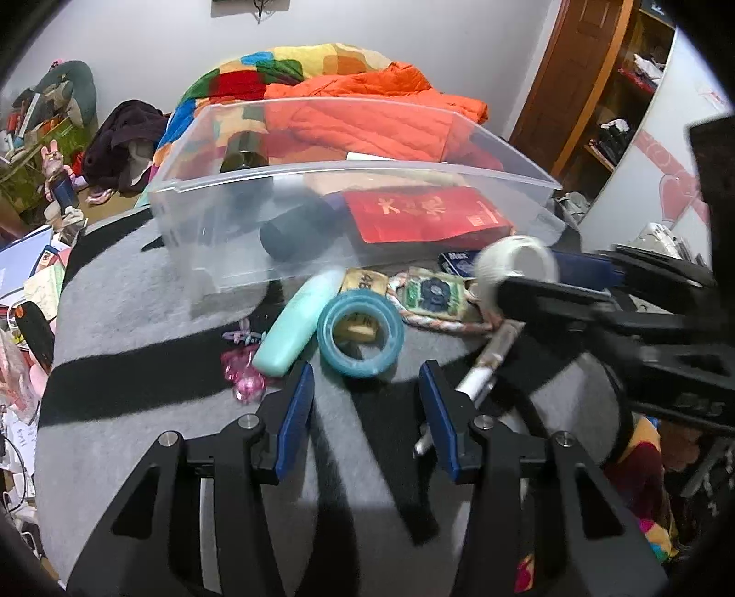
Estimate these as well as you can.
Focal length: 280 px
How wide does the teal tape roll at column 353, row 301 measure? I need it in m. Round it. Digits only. 0.04
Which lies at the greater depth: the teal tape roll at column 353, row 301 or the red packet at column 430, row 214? red packet
